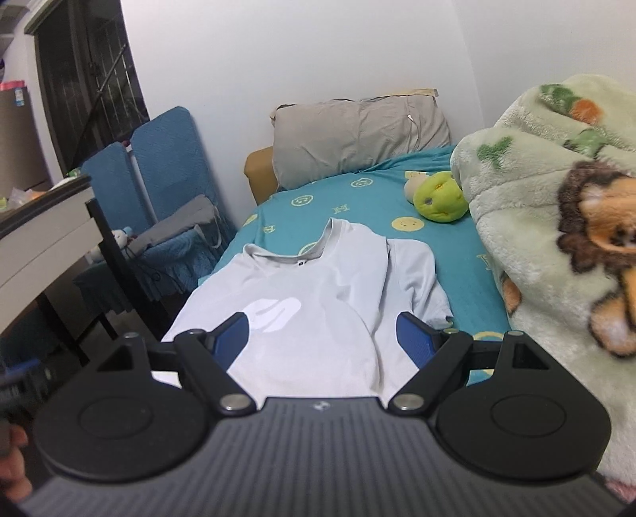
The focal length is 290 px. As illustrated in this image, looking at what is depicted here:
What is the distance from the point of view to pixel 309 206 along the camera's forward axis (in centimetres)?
87.4

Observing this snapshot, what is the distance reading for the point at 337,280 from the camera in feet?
1.492

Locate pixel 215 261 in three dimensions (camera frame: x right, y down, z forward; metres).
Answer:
(-0.404, 0.057, 1.059)

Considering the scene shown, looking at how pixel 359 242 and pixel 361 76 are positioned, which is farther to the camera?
pixel 361 76

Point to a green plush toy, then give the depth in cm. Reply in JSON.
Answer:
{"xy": [439, 199], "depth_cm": 56.6}

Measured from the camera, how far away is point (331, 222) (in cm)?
57.0

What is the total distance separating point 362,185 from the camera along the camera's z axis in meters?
0.913

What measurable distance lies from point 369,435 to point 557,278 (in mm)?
195

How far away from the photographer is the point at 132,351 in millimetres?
73

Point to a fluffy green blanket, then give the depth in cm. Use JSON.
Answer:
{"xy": [557, 239], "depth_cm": 17.3}

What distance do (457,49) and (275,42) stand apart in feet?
2.643

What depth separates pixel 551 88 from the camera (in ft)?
0.785

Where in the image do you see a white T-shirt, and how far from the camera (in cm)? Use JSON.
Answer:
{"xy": [318, 286], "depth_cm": 45.2}

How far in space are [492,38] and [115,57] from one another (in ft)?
6.044

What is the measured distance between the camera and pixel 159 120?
45.12 inches

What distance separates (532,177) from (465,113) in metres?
1.166

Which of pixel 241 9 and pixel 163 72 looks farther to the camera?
pixel 163 72

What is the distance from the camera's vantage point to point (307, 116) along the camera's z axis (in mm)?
1049

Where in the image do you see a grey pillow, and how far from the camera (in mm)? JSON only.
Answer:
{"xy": [358, 135], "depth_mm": 997}

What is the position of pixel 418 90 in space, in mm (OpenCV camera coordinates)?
(387, -630, 1037)

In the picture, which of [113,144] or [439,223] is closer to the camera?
[439,223]

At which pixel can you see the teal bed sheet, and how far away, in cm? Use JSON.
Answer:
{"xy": [358, 199], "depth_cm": 80.8}
